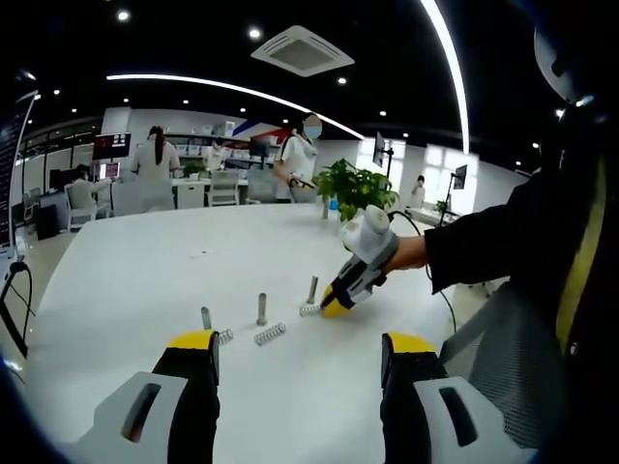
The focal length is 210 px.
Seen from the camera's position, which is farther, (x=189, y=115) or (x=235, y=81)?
(x=189, y=115)

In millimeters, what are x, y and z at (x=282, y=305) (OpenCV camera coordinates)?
(-41, 125, 371)

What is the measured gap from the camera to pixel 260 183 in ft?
8.02

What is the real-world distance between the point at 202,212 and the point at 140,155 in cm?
160.2

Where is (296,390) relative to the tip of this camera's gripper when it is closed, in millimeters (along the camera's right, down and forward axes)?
(-13, 125, 86)

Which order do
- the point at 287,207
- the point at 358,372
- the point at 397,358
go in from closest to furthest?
1. the point at 397,358
2. the point at 358,372
3. the point at 287,207

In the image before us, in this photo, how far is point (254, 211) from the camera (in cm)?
113.0

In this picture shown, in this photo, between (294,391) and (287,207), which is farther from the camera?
(287,207)

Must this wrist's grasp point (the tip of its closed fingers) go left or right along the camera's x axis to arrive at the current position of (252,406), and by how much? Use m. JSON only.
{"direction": "left", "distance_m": 0.062}

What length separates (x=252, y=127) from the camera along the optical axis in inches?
211.34

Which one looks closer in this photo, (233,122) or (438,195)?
(438,195)

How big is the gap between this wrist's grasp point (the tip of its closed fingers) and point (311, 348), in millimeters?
191

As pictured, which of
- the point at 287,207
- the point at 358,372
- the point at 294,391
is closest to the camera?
the point at 294,391

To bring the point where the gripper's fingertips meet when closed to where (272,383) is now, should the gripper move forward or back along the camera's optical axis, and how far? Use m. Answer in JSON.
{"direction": "forward", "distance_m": 0.091}

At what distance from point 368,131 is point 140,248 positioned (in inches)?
240.12

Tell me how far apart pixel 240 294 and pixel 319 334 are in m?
0.17

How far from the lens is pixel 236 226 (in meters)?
0.80

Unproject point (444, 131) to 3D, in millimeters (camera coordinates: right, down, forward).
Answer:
(3296, -2544, 3499)

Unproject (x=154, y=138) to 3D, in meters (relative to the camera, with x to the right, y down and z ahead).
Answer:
(-1.638, -1.102, 1.583)

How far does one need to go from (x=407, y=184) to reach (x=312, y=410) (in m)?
5.79

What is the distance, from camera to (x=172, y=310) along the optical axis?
11.36 inches

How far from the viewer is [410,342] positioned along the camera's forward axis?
0.09m

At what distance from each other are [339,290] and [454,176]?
10.333ft

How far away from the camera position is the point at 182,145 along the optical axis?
418.0cm

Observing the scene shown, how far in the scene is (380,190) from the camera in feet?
2.79

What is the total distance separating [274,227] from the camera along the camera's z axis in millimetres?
870

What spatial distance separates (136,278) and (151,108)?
5.81 m
